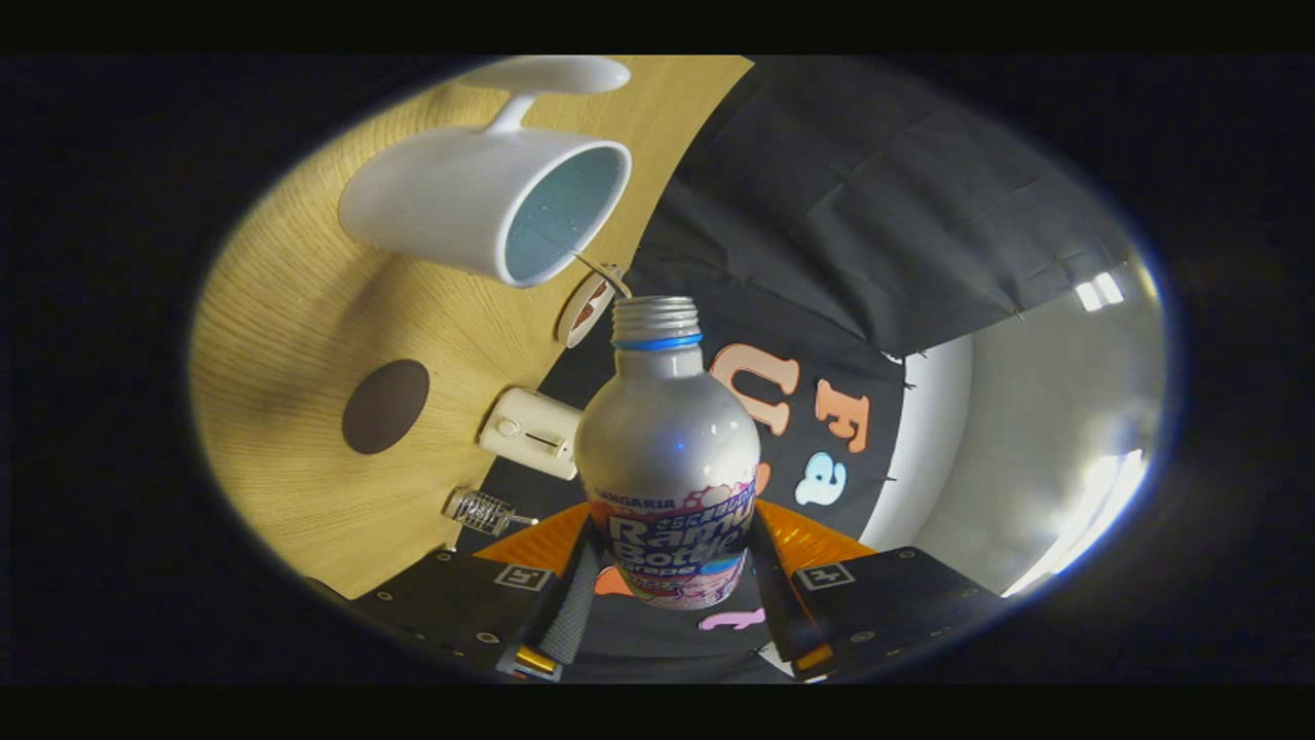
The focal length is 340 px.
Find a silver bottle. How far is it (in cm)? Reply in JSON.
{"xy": [669, 450], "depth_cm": 9.2}
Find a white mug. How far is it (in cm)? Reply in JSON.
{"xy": [486, 198], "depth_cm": 6.6}
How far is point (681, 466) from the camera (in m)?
0.092
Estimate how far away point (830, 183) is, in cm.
59.2
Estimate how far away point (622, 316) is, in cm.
9.9
